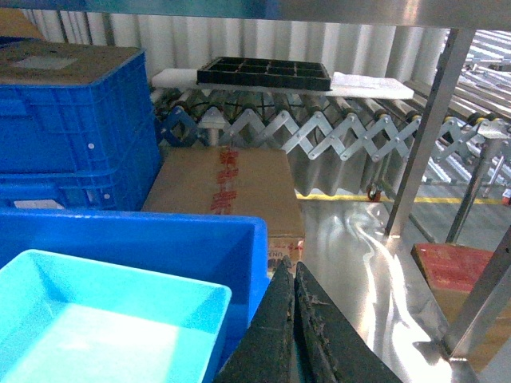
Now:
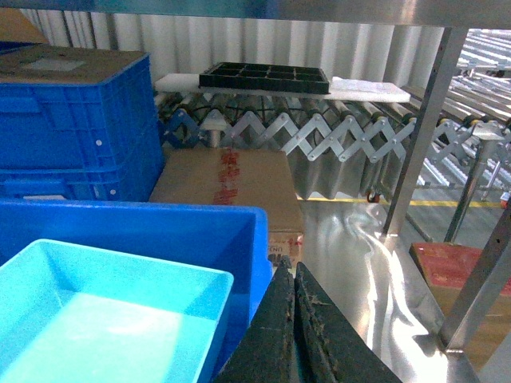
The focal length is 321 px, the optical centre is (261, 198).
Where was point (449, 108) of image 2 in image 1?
[454, 105]
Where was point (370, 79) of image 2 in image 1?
[373, 74]
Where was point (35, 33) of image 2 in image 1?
[28, 27]
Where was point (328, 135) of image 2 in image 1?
[329, 133]
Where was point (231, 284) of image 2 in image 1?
[229, 298]
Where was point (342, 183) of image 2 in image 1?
[343, 179]
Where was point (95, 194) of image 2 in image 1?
[88, 198]
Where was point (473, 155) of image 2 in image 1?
[477, 154]
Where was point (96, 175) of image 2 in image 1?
[88, 180]
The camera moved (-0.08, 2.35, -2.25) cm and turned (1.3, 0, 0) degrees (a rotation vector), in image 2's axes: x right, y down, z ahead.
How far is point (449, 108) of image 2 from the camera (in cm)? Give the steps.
Same point in image 1: (454, 105)
Lens distortion: small
With the camera's turn undone = (454, 105) rotated by (-1.3, 0, 0) degrees = (453, 113)
Parallax in y = 113 - 108 = 5 px, too small to triangulate
Depth ~ 114.9 cm
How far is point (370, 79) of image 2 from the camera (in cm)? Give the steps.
Same point in image 1: (373, 74)
Lens distortion: small
With the camera's turn undone = (373, 74) rotated by (-1.3, 0, 0) degrees = (372, 82)
Parallax in y = 82 - 79 = 3 px, too small to triangulate
Depth ~ 152.7 cm
